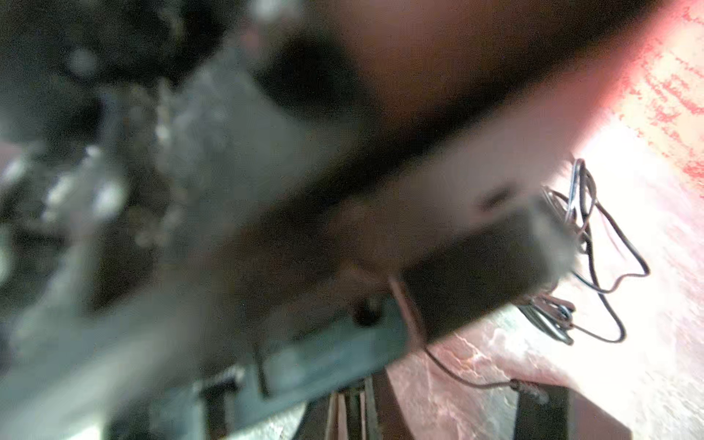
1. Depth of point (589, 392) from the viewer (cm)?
about 13.4 centimeters
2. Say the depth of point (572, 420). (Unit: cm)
about 10.2 centimeters
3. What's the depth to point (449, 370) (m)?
about 0.116 meters
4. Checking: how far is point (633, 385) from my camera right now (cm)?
about 14.5 centimeters
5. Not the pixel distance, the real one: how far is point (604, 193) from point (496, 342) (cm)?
about 17.8 centimeters
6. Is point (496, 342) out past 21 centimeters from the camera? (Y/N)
N
